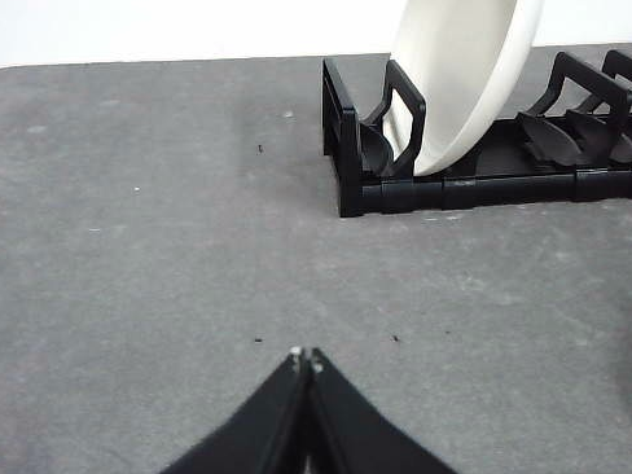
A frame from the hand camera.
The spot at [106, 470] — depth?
24.6 centimeters or so.
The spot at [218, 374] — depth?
29.2 centimeters or so.
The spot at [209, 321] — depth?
32.5 centimeters or so.
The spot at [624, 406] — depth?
27.5 centimeters or so.
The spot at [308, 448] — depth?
11.5 centimeters or so.
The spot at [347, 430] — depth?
9.1 centimeters or so.
